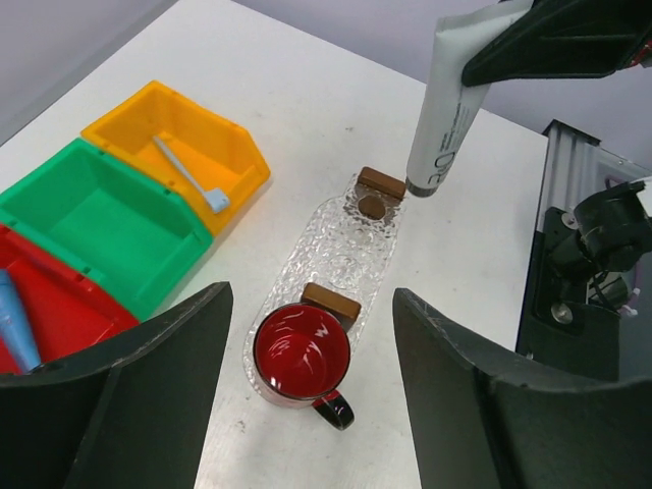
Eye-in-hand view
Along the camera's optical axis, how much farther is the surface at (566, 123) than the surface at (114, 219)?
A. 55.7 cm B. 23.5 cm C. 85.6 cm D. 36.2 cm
B. 23.5 cm
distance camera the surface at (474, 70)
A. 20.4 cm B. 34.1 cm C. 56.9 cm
A. 20.4 cm
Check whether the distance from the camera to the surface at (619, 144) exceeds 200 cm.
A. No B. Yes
A. No
